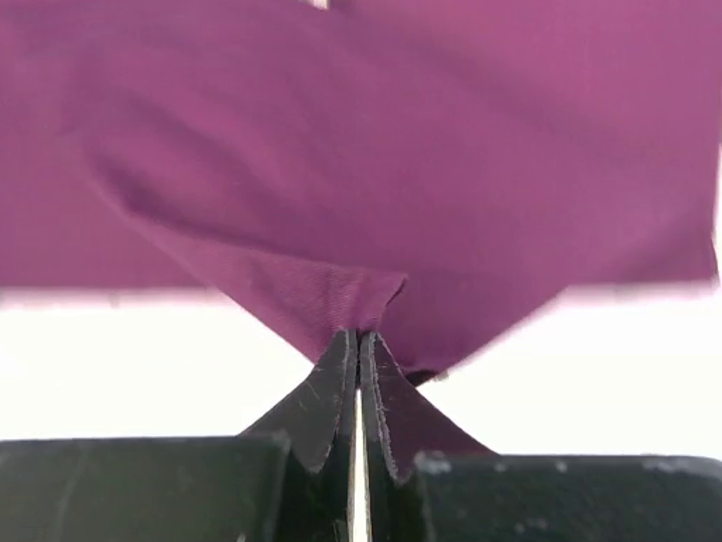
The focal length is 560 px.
Q1. Which object has the greater depth, point (x=345, y=442) or point (x=69, y=110)? Reply in plain English.
A1. Point (x=69, y=110) is more distant.

Q2. I want to know how far point (x=422, y=171) is from the camera. I need it in cm. Reply in plain English.
A2. Close to 29.2 cm.

Q3. What's the depth of point (x=306, y=216) in this frame? I need it in cm. Reply in plain English.
A3. Around 30.0 cm.

Q4. What's the camera depth reading for point (x=508, y=296)? I need it in cm. Reply in plain English.
A4. Looks like 29.1 cm.

Q5. Checking: how far is point (x=344, y=152) from my camera right now? I need it in cm. Reply in plain English.
A5. Around 29.6 cm.

